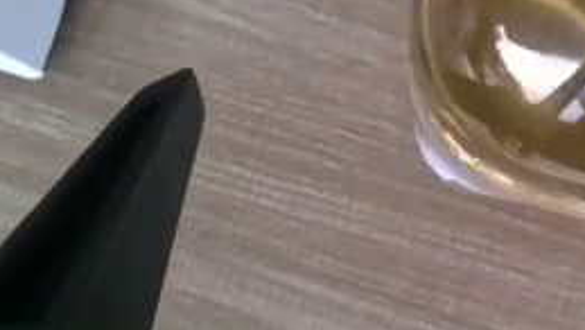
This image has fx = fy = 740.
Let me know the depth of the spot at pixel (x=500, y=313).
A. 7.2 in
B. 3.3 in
A.
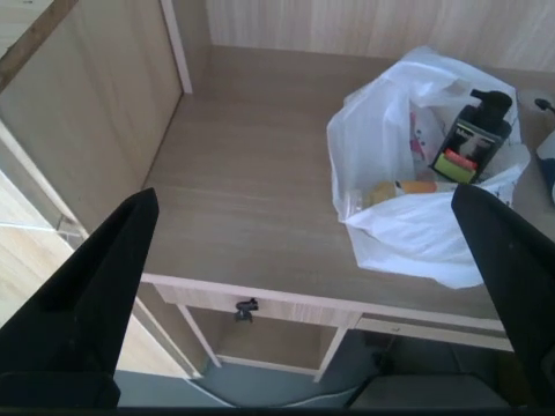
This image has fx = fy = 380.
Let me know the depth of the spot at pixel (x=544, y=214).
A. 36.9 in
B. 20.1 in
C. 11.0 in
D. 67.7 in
B.
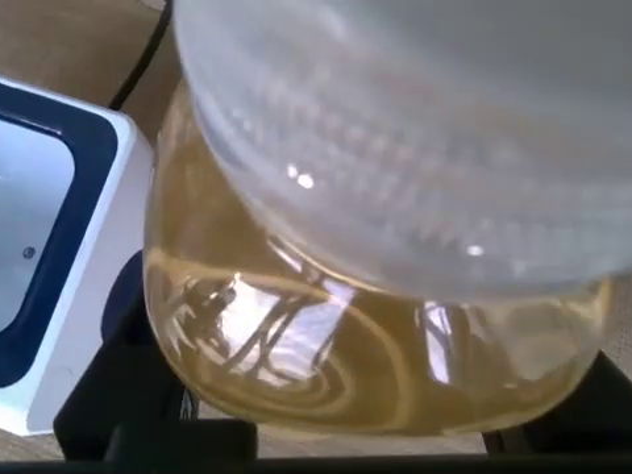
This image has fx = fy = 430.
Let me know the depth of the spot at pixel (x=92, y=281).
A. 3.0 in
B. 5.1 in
B.
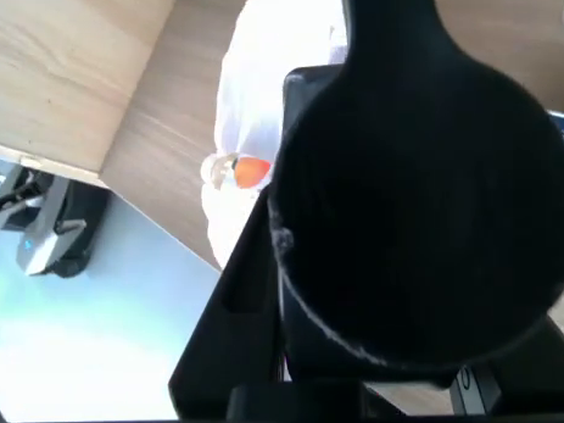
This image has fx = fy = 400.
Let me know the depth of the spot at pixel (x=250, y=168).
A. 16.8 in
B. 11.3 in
A.
